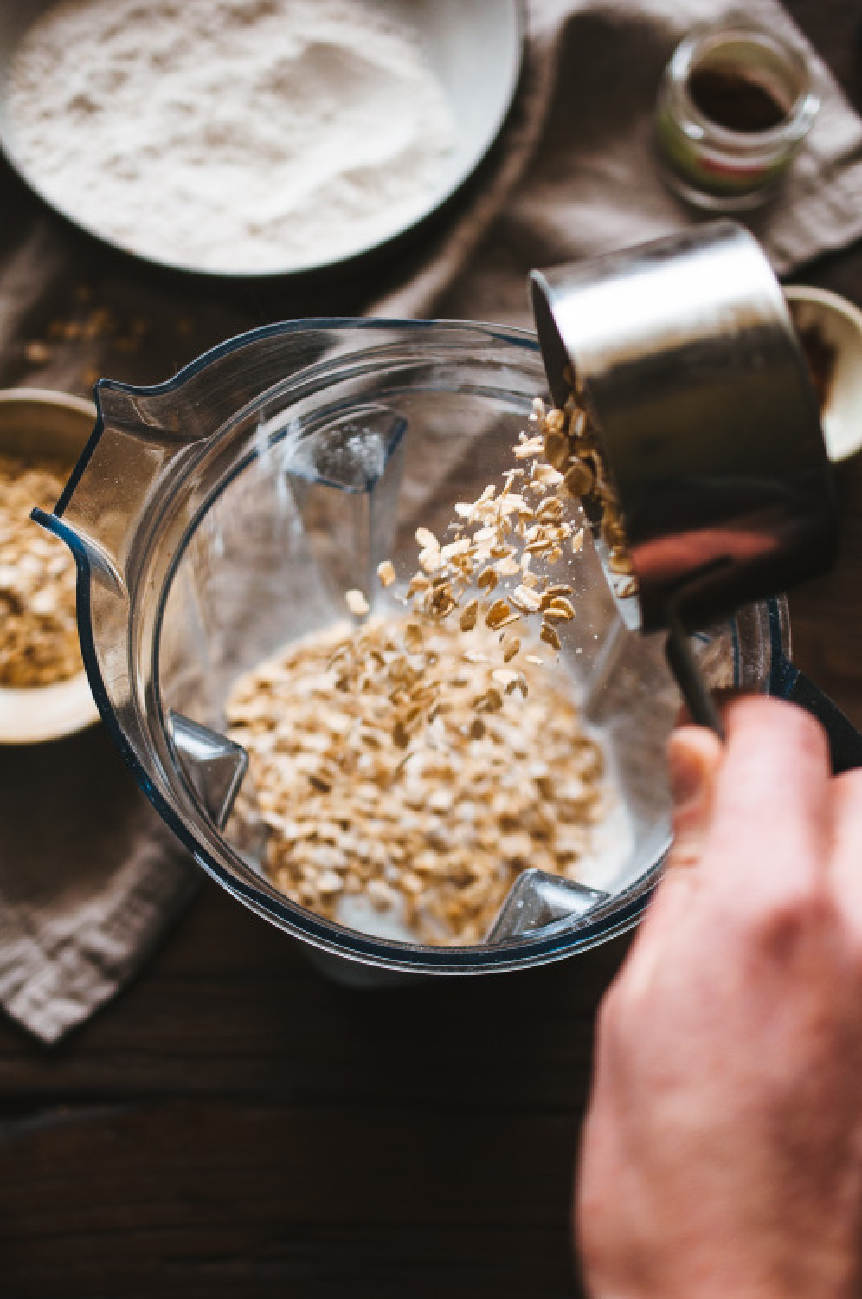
The glass jar is approximately 5cm in width.
